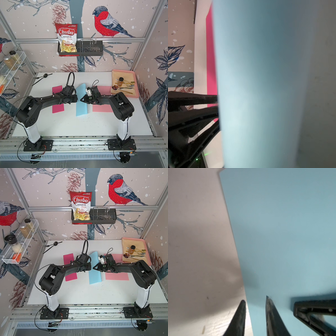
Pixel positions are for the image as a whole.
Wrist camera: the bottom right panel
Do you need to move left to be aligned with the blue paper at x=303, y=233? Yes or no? No.
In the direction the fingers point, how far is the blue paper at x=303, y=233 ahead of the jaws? Around 0.024m.
